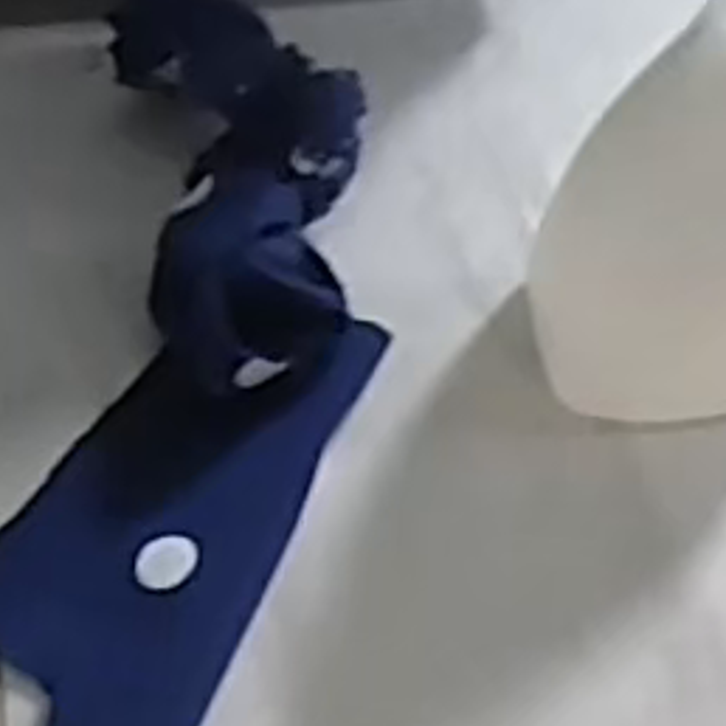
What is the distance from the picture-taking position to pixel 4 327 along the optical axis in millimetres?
224

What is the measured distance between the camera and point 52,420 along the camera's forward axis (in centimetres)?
21.7

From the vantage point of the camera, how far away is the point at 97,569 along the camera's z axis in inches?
8.06

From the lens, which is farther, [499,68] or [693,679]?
[499,68]

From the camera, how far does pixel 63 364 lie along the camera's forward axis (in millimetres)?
221

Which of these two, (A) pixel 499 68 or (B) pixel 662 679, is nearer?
(B) pixel 662 679

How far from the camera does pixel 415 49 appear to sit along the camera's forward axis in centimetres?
25.0

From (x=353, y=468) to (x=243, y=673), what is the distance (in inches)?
1.27

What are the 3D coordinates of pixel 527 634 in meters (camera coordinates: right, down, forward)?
(0.022, 0.036, 0.211)

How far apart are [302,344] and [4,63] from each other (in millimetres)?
71

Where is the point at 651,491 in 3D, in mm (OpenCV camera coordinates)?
(39, 18, 221)

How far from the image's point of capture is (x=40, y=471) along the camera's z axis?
21.4 cm

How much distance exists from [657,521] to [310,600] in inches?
1.92

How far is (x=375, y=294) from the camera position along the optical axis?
22.7 centimetres

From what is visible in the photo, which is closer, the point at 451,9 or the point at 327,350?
the point at 327,350

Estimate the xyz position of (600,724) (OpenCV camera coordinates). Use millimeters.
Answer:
(31, 47, 207)

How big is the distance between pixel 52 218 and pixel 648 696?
0.11 meters

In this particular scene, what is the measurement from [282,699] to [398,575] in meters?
0.02

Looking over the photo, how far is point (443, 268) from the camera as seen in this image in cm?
23.4

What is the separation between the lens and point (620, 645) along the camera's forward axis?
21.2 centimetres

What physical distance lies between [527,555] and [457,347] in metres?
0.03
